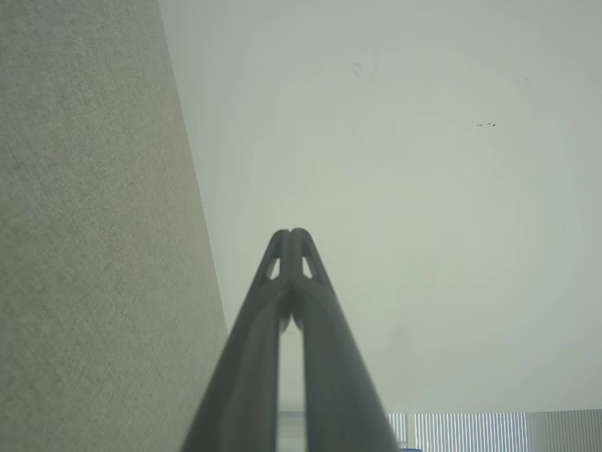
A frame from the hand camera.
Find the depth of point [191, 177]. Around 398 mm.
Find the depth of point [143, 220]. Around 268 mm.
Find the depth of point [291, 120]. Around 569 mm.
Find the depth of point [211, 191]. Around 652 mm.
